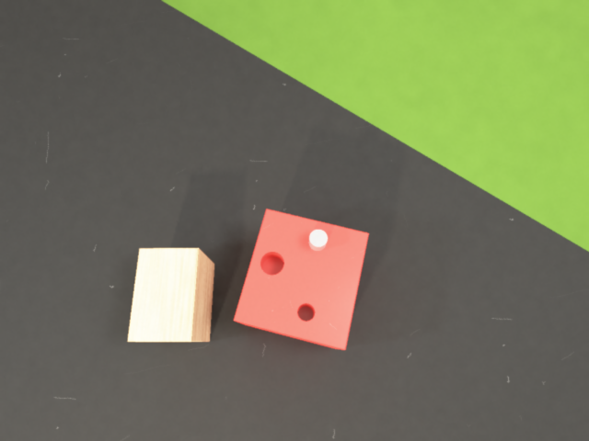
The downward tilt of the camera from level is 72 degrees.
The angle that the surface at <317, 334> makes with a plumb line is 90 degrees.
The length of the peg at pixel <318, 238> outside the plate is 0.5 inches.
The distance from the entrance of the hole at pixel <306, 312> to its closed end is 0.9 inches.
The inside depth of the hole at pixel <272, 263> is 0.7 inches.
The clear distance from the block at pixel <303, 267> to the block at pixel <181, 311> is 1.2 inches.
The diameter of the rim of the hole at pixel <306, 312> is 0.5 inches.
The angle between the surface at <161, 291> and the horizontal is 0 degrees.
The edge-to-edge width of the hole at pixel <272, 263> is 0.7 inches.
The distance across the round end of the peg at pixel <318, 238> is 0.5 inches.
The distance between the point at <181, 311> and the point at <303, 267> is 3.7 inches.
